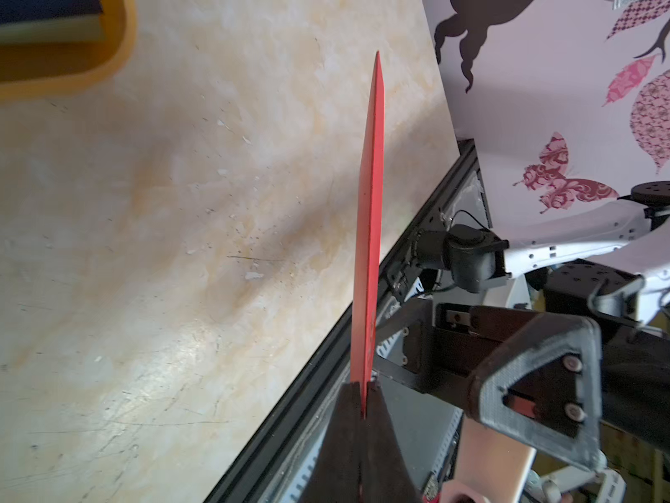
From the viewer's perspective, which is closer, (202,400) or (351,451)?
(351,451)

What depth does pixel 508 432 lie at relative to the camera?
0.372 ft

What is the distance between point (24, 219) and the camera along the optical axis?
207mm

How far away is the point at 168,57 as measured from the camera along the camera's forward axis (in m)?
0.247

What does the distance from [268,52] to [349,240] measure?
0.766ft

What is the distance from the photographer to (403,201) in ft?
1.597

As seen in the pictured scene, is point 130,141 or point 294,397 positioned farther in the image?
point 294,397

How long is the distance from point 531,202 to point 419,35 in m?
0.449

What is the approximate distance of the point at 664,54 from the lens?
14.87 inches

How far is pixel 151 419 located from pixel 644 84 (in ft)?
2.585

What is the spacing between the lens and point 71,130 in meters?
0.216

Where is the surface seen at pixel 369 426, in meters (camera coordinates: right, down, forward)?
(0.009, 0.042, 0.074)

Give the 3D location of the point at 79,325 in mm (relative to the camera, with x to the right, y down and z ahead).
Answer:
(-192, 52, 230)

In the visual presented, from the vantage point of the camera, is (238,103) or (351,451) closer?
(351,451)

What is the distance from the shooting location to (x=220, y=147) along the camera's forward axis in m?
0.282

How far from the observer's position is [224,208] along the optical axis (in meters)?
0.290

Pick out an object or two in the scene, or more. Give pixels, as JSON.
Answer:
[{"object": "storage box", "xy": [77, 69]}]

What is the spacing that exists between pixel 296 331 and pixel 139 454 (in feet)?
0.563
